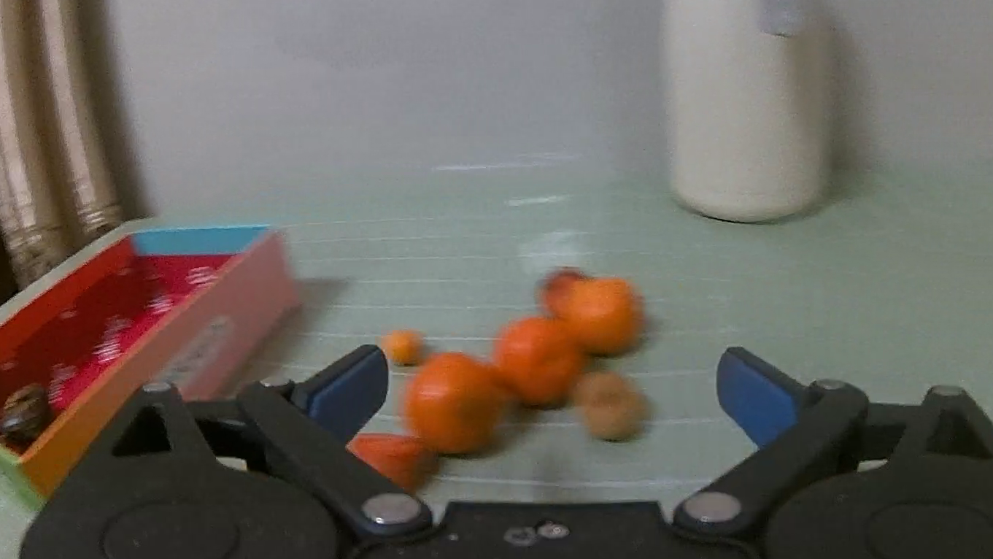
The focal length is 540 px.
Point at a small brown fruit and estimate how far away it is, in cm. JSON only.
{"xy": [610, 403], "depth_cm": 20.6}
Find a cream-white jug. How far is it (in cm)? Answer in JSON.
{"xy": [747, 79], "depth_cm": 34.7}
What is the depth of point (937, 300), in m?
0.260
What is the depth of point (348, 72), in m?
0.530
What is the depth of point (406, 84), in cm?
52.7
